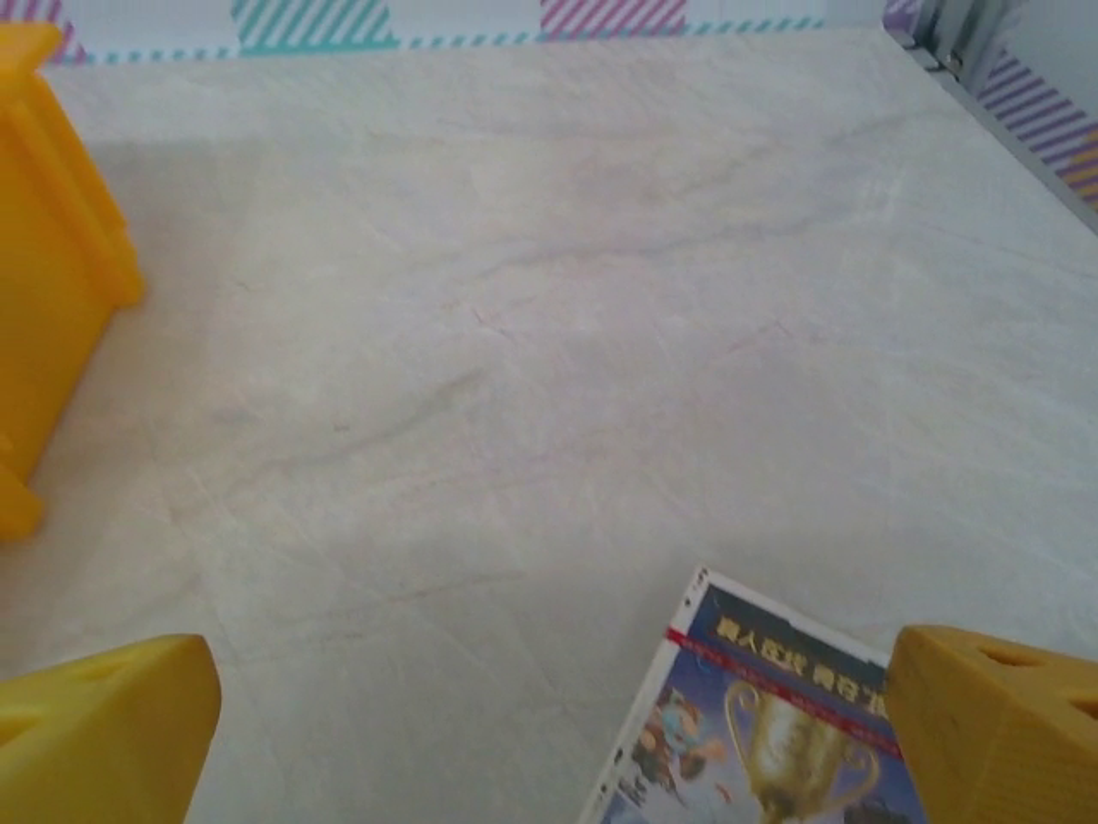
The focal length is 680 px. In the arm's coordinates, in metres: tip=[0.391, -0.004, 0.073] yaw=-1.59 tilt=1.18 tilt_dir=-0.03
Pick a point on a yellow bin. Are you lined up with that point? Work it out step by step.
Yellow bin: at (66, 253)
Spot straight below the gripper: (548, 779)
Error right in the picture: about -0.141 m
Error up in the picture: about 0.130 m
Picture right, in the arm's axes = (cos(yaw), sin(yaw)) = (cos(-1.59), sin(-1.59)) = (-0.019, -1.000)
Picture up, in the arm's axes = (-sin(yaw), cos(yaw)) = (1.000, -0.019)
Move = error right * picture right + error up * picture up = -0.141 * (-0.019, -1.000) + 0.130 * (1.000, -0.019) = (0.133, 0.139) m
Goal = tip + move = (0.391, -0.004) + (0.133, 0.139) = (0.524, 0.135) m
Distance to move = sqrt(0.133^2 + 0.139^2) = 0.192 m
Lined up (within 0.02 m)? 0.192 >= 0.02, so no
